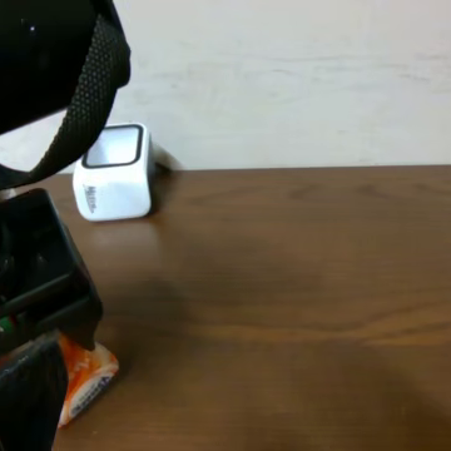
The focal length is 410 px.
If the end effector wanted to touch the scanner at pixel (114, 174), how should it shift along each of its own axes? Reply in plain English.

In the tool frame, the offset from the fingertips to the scanner at pixel (114, 174) is 17.5 cm to the left, 7.0 cm down and 37.2 cm forward.

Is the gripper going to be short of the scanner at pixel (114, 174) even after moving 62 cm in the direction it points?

no

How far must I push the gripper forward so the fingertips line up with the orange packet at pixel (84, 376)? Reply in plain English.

Looking down the gripper's axis, the fingertips are behind the orange packet at pixel (84, 376) by 11.5 cm.

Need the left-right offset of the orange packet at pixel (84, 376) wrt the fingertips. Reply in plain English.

I need to move sideways to line up with the orange packet at pixel (84, 376), and the move is 11.2 cm to the left.

